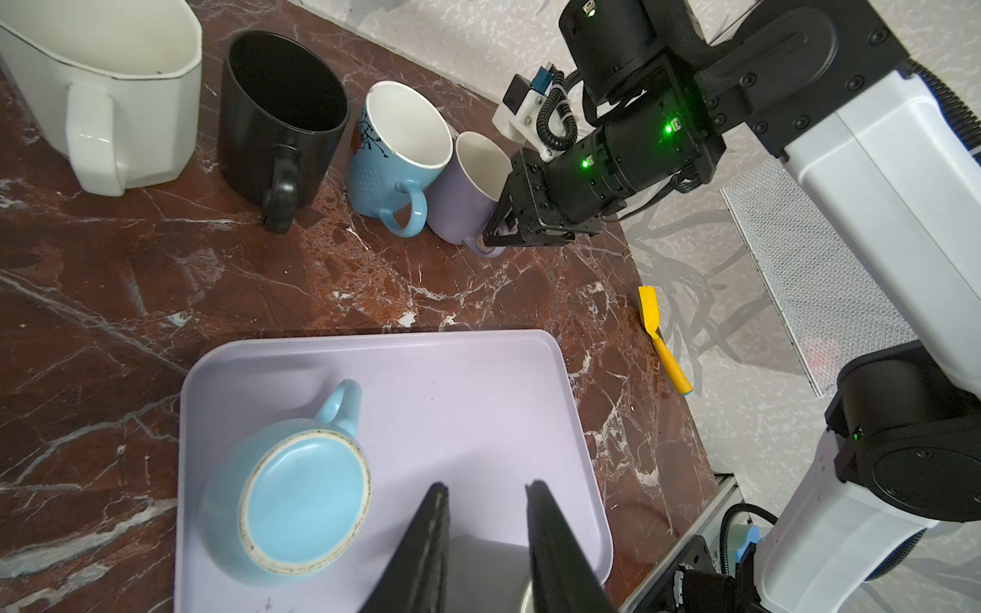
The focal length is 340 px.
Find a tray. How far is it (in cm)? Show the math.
Pixel: (468, 405)
Edge pixels: (179, 482), (590, 463)
Apparent size = sqrt((590 - 179)**2 + (482 - 463)**2) = 411 px
Actual size ~ 38.9 cm
Depth = focal length * actual size / apparent size = 340 * 38.9 / 411 = 32.2 cm
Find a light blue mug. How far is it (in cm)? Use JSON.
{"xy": [287, 490], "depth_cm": 15.8}
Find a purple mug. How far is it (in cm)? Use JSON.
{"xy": [465, 190], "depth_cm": 34.4}
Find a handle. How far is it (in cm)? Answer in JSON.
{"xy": [90, 113], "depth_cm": 16.3}
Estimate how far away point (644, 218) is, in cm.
79.7
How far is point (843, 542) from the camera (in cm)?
27.8
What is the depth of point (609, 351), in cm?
56.0
